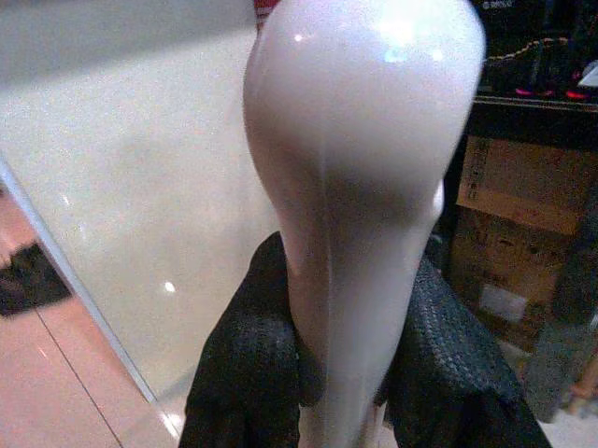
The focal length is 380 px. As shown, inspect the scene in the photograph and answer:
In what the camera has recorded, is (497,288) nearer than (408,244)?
No

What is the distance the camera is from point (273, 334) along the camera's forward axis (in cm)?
6.1

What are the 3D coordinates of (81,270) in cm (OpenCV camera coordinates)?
(-42.3, 9.0, 72.7)

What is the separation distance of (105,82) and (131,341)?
547 mm

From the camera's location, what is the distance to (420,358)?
6.0 cm

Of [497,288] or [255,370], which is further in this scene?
[497,288]

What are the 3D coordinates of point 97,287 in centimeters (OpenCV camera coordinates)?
(-41.0, 12.8, 76.0)

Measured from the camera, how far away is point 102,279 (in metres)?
0.76

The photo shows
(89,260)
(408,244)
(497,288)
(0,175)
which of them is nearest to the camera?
(408,244)

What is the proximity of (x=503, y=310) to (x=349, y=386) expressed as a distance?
38.50 inches

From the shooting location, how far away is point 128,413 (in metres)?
0.95

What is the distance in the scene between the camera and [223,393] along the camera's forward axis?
5.6 centimetres

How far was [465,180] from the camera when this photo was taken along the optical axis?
2.385 ft

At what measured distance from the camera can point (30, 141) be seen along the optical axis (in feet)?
1.97

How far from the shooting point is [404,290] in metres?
0.06

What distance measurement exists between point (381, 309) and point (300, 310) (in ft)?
0.04

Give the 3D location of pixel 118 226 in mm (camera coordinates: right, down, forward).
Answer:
(-362, 6, 748)

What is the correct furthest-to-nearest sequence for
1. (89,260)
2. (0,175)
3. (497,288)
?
(497,288)
(89,260)
(0,175)

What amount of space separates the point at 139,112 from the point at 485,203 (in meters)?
0.68

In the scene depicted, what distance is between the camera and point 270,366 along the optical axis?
0.189 ft

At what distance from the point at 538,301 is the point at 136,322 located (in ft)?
2.92

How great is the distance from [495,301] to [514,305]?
0.132 feet

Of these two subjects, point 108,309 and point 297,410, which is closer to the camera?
point 297,410
